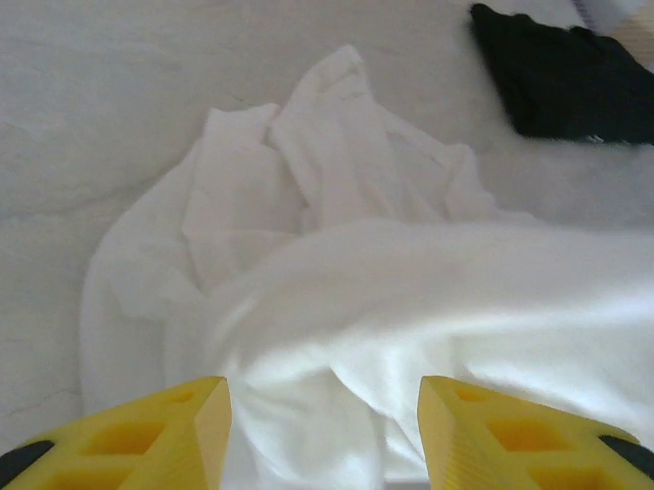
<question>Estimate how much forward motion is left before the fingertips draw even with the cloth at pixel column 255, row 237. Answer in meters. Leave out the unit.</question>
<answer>0.212</answer>
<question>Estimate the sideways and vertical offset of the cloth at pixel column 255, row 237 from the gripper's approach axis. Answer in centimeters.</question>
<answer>left: 5.0, down: 5.7</answer>
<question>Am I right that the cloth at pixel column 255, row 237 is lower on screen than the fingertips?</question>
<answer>no</answer>
